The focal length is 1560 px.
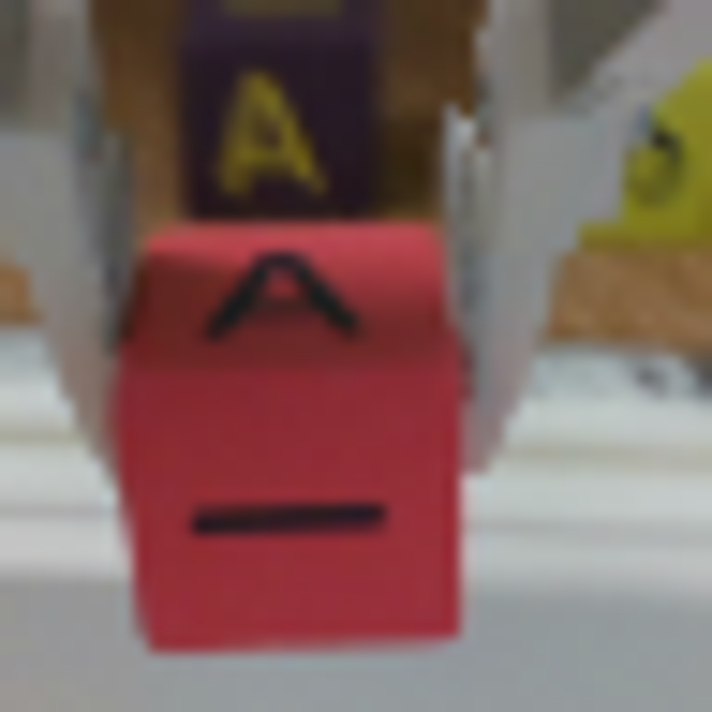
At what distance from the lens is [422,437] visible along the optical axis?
17.7cm

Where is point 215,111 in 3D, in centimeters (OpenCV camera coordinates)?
(-2.1, -3.6, 23.0)

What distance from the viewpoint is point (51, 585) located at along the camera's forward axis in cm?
24.4

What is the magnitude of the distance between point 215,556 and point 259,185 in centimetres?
6.7

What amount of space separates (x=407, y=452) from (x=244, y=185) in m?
0.067

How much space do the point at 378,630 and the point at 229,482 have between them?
30 mm

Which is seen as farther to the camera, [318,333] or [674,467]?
[674,467]

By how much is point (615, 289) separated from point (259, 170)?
0.063m

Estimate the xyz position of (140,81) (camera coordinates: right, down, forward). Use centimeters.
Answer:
(-3.6, -4.6, 26.1)

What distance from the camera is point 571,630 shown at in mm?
244

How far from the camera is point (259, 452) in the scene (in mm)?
178

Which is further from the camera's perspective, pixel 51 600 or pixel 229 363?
pixel 51 600

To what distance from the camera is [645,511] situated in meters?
0.246

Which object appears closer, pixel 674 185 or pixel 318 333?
pixel 318 333

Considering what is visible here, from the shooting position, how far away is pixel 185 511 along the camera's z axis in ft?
0.597

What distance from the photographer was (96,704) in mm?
249

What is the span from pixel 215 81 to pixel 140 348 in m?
0.065

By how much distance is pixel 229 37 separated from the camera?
223 mm

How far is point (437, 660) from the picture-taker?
0.246m

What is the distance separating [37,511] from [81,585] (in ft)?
0.045

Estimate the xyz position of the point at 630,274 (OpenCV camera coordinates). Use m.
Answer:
(0.044, -0.013, 0.254)
